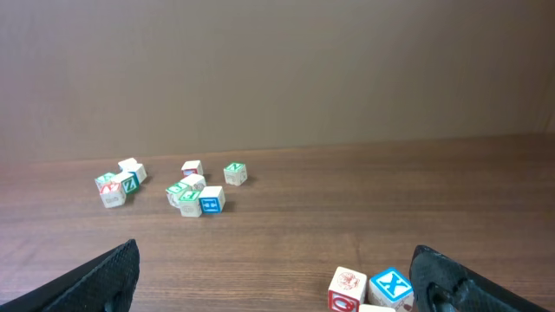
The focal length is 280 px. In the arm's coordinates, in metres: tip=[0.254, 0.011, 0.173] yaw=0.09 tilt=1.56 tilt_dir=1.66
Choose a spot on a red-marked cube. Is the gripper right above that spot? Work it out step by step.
Red-marked cube: pixel (347, 289)
Spot straight below the gripper: below the picture
Error right in the picture ~ 0.053 m
Error up in the picture ~ 0.111 m
Picture right, in the arm's axes = (cos(yaw), sin(yaw)) = (cos(0.09), sin(0.09)) = (0.996, 0.090)
Picture up, in the arm's axes = (-sin(yaw), cos(yaw)) = (-0.090, 0.996)
Move = error right * picture right + error up * picture up = 0.053 * (0.996, 0.090) + 0.111 * (-0.090, 0.996) = (0.043, 0.115) m
Goal = tip + move = (0.254, 0.011) + (0.043, 0.115) = (0.297, 0.126) m
Distance to move = sqrt(0.043**2 + 0.115**2) = 0.123 m
Lined up (within 0.02 m)? 0.123 >= 0.02, so no
